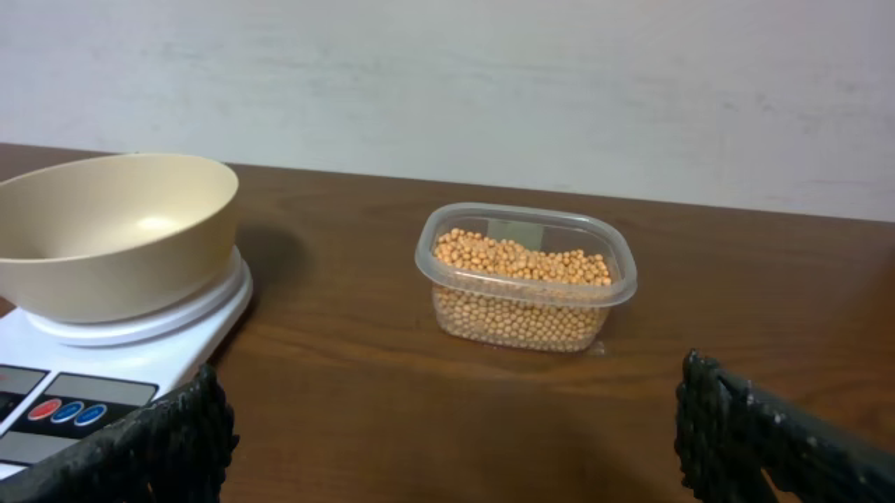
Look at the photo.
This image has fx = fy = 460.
If the hand keeps moving straight where it points, how far until the fingertips are level with the bowl seen at x=119, y=221?
Options: 17.7 centimetres | 27.4 centimetres | 66.0 centimetres | 42.6 centimetres
=> 27.4 centimetres
How big is the sideways gap from the hand to the bowl seen at x=119, y=221, and which way?
Options: 27.0 centimetres right | 27.0 centimetres left
=> 27.0 centimetres left
I need to know whether the scale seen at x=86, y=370 is less than 15 centimetres from the hand's fingertips.
Options: No | Yes
=> No
